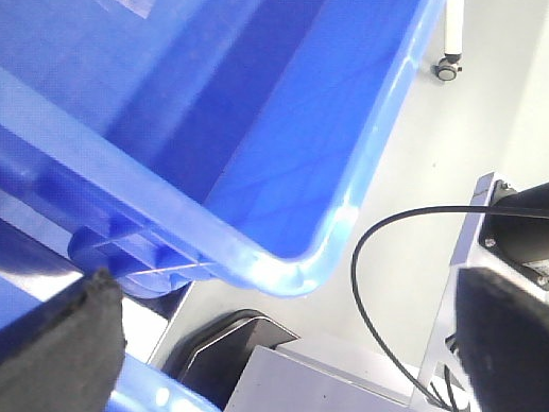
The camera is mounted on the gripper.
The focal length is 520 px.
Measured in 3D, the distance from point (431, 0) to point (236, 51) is 17 centimetres.
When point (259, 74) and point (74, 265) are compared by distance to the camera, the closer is point (74, 265).
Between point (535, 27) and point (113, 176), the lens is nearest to point (113, 176).
